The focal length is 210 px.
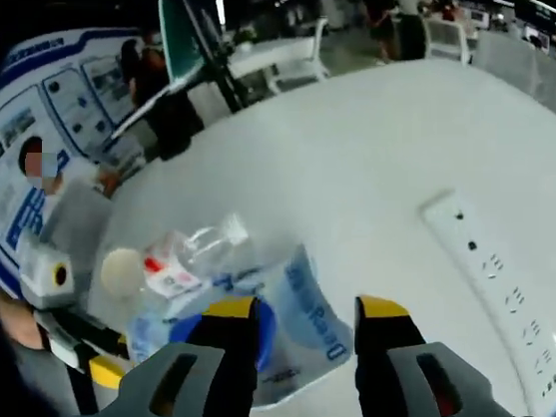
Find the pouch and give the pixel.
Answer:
(299, 318)

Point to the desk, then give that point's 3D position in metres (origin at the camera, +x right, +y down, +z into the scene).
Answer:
[369,159], at (0.111, -0.061, 0.237)

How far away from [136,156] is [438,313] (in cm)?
156.0

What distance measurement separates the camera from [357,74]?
445 millimetres

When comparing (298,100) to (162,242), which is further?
(298,100)

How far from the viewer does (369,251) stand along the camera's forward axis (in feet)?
0.549

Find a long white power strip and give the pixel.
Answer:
[509, 298]

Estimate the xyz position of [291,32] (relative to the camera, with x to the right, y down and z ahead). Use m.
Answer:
(0.150, -3.201, 2.869)

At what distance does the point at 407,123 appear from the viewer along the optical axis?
258 mm

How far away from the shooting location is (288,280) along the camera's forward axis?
16.6cm

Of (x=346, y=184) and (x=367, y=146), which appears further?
(x=367, y=146)

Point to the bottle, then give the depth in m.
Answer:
[185,258], 0.176 m

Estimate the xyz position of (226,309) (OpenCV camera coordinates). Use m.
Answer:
(-0.026, 0.049, 0.093)

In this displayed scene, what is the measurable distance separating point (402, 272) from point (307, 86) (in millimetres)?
491

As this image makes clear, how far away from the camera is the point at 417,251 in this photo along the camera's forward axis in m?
0.149

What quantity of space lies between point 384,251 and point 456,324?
0.092 meters

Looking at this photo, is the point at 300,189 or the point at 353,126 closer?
the point at 300,189

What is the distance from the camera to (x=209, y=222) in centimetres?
26.3

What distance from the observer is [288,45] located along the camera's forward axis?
139.6 centimetres

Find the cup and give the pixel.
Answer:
[120,271]

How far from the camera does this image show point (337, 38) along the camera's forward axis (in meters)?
2.675

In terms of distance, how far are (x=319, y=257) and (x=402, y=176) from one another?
130 millimetres
